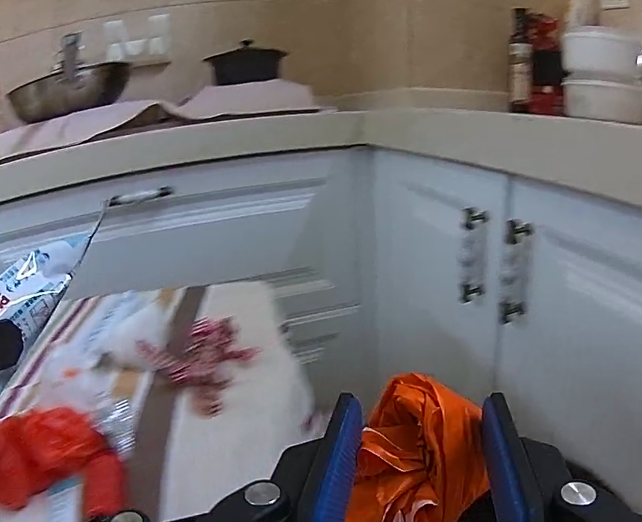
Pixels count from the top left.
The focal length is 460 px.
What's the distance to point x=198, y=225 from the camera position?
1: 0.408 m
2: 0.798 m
2
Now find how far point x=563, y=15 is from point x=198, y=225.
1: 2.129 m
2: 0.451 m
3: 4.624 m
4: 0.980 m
4
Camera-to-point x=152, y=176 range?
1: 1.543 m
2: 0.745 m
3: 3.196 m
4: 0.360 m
2
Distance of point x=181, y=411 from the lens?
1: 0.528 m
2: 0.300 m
2
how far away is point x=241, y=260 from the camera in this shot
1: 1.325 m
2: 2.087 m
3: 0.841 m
3
